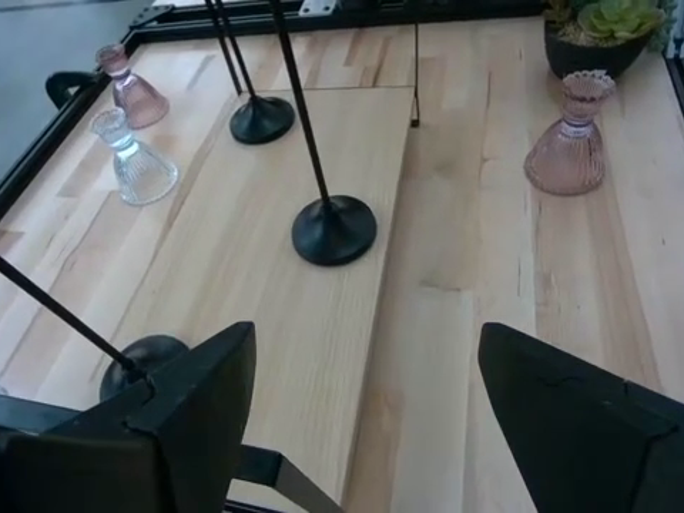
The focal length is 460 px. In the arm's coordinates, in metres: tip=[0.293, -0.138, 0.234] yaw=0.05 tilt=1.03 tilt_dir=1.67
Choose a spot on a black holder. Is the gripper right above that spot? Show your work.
Black holder: pixel (261, 121)
Where the gripper would land: below the image
Error right in the image ≈ -0.093 m
Error up in the image ≈ 0.347 m
Image right, in the arm's axes = (cos(yaw), sin(yaw)) = (cos(0.05), sin(0.05)) = (0.999, 0.050)
Image up, in the arm's axes = (-sin(yaw), cos(yaw)) = (-0.050, 0.999)
Move = error right × image right + error up × image up = -0.093 × (0.999, 0.050) + 0.347 × (-0.050, 0.999) = (-0.110, 0.342) m
Target = tip + move = (0.293, -0.138) + (-0.110, 0.342) = (0.183, 0.204) m
Distance to move = √((-0.110)² + 0.342²) = 0.359 m
Lined up (within 0.02 m)? 0.359 ≥ 0.02, so no
